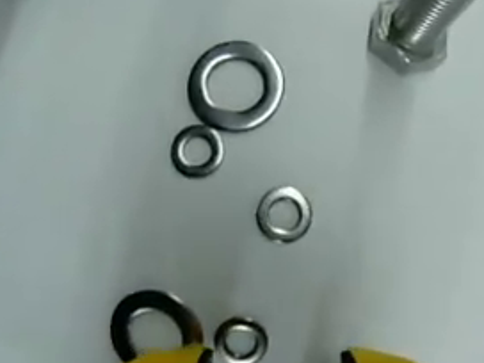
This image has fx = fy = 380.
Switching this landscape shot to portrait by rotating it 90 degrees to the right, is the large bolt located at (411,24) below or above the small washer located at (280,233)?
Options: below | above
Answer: below
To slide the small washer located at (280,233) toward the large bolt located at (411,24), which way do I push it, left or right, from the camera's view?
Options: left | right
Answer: right
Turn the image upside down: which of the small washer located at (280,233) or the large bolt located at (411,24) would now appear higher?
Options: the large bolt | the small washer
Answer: the small washer
